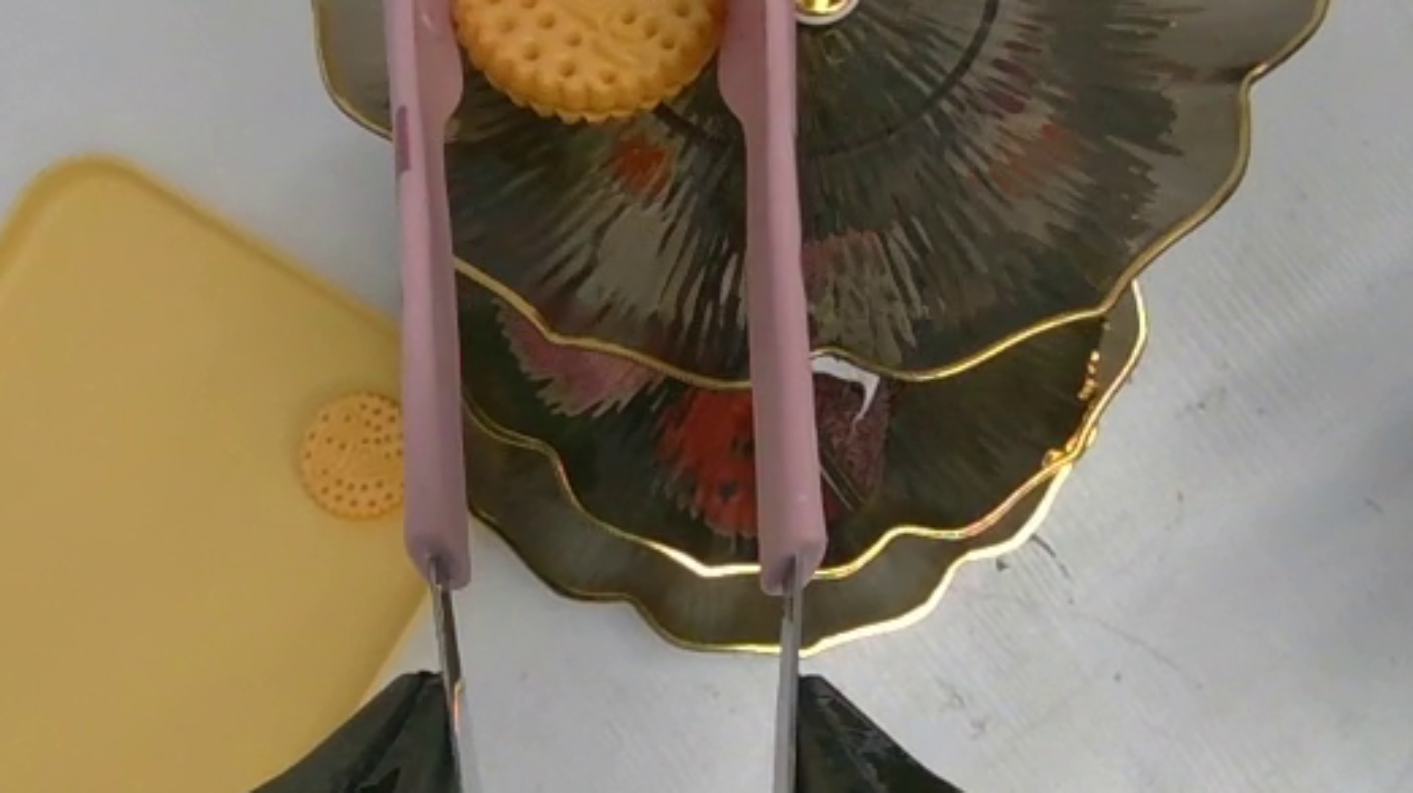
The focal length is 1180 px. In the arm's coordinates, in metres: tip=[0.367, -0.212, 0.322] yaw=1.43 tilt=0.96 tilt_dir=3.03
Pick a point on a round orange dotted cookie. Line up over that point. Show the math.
Round orange dotted cookie: pixel (588, 4)
Going straight down, the gripper lands at: (660, 672)
Error right in the image ≈ -0.009 m
Error up in the image ≈ 0.119 m
Image right, in the arm's axes = (cos(yaw), sin(yaw)) = (cos(1.43), sin(1.43)) = (0.140, 0.990)
Image up, in the arm's axes = (-sin(yaw), cos(yaw)) = (-0.990, 0.140)
Move = error right * image right + error up * image up = -0.009 * (0.140, 0.990) + 0.119 * (-0.990, 0.140) = (-0.119, 0.008) m
New position = tip + move = (0.367, -0.212) + (-0.119, 0.008) = (0.248, -0.204) m
Distance to move = sqrt((-0.119)^2 + 0.008^2) = 0.119 m
Lined up before the move (within 0.02 m)? 0.119 >= 0.02, so no
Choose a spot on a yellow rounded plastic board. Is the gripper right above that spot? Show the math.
Yellow rounded plastic board: pixel (12, 683)
Going straight down, the gripper lands at: (660, 672)
Error right in the image ≈ -0.255 m
Error up in the image ≈ -0.007 m
Image right, in the arm's axes = (cos(yaw), sin(yaw)) = (cos(1.43), sin(1.43)) = (0.140, 0.990)
Image up, in the arm's axes = (-sin(yaw), cos(yaw)) = (-0.990, 0.140)
Move = error right * image right + error up * image up = -0.255 * (0.140, 0.990) + (-0.007) * (-0.990, 0.140) = (-0.029, -0.253) m
New position = tip + move = (0.367, -0.212) + (-0.029, -0.253) = (0.338, -0.465) m
Distance to move = sqrt((-0.029)^2 + (-0.253)^2) = 0.255 m
Lined up (within 0.02 m)? 0.255 >= 0.02, so no
